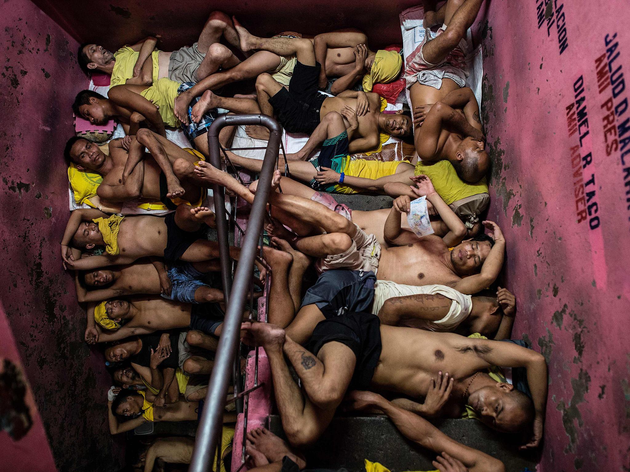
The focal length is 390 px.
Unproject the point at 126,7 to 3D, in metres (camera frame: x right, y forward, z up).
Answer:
(-1.95, 4.07, 2.36)

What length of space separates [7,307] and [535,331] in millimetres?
3952

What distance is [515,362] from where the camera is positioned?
2.54 metres

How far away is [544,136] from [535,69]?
1.74 feet

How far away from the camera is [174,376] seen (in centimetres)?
416

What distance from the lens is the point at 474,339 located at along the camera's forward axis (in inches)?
107

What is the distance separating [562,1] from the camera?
2.42m

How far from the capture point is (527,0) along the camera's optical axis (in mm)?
2852

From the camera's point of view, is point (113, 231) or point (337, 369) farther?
point (113, 231)

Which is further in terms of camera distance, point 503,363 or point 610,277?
point 503,363

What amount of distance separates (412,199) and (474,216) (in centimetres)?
55

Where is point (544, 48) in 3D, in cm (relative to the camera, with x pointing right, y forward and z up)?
(152, 262, 125)

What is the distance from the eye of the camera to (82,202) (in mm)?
3959

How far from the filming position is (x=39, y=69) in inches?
147

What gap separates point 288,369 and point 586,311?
5.53 ft

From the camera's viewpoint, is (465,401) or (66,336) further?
(66,336)

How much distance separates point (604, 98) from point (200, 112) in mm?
3231

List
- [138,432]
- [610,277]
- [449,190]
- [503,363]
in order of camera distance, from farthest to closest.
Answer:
[138,432], [449,190], [503,363], [610,277]

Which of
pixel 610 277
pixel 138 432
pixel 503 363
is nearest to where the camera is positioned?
pixel 610 277

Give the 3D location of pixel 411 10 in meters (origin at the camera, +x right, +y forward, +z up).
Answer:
(0.99, 4.01, 2.30)

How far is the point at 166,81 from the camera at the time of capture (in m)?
4.16

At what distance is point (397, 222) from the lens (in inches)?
127

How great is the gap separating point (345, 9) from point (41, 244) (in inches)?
147
